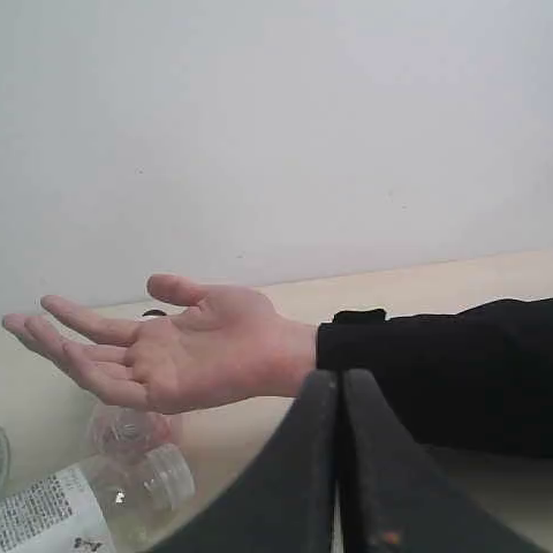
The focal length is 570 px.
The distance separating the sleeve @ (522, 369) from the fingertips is 22.0 cm.
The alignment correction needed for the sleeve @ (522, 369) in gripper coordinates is 10.5 cm right and 9.6 cm down.
